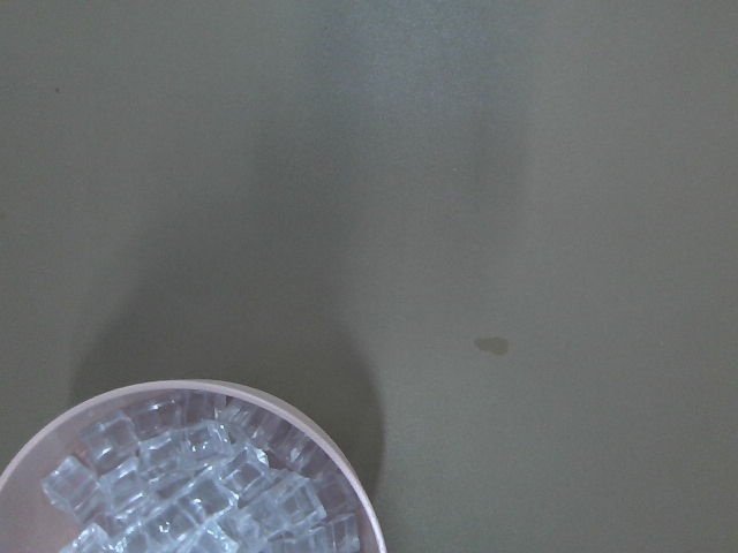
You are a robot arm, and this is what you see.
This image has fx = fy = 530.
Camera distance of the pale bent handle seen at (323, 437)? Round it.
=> Can't see any pale bent handle.
Range to the cubes seen at (197, 490)? Round it.
=> 29 cm.
Which is nearer in depth, the spot at (185, 523) or the spot at (53, 82)?
=> The spot at (185, 523).
Along the optical axis, what's the offset from the spot at (23, 535) to the spot at (178, 342)? Round it.
=> 7 cm.
